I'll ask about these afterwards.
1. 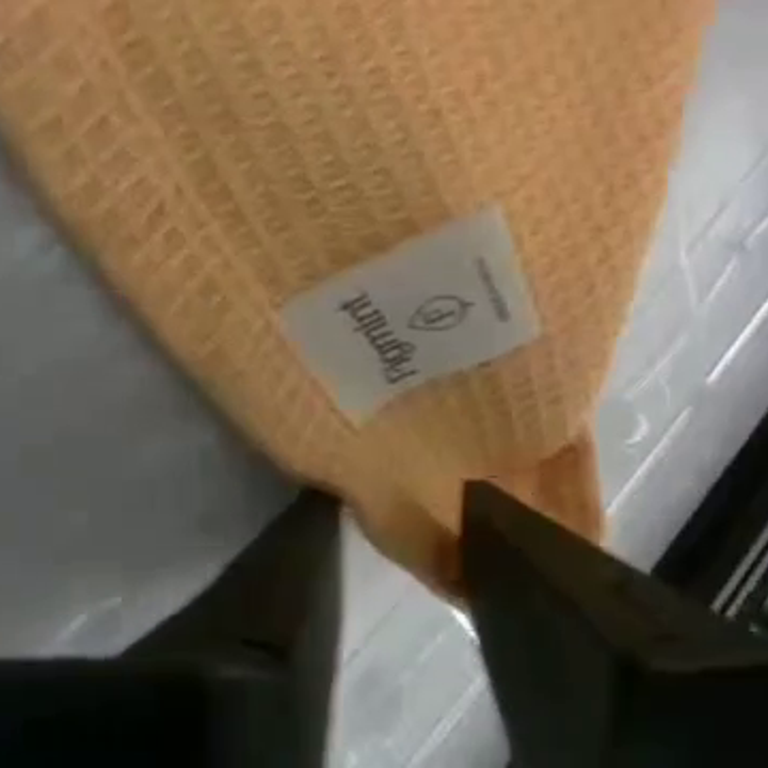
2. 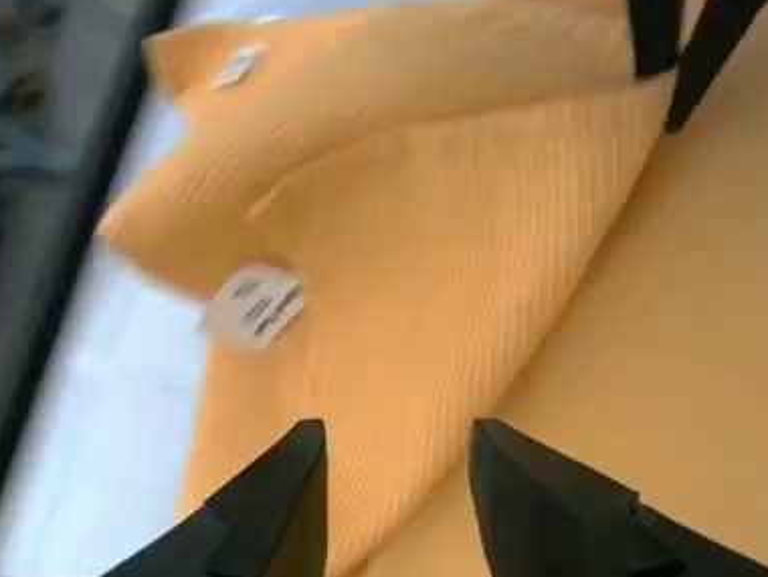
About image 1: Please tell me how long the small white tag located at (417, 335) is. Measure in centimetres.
I'd put the small white tag located at (417, 335) at 3.6 cm.

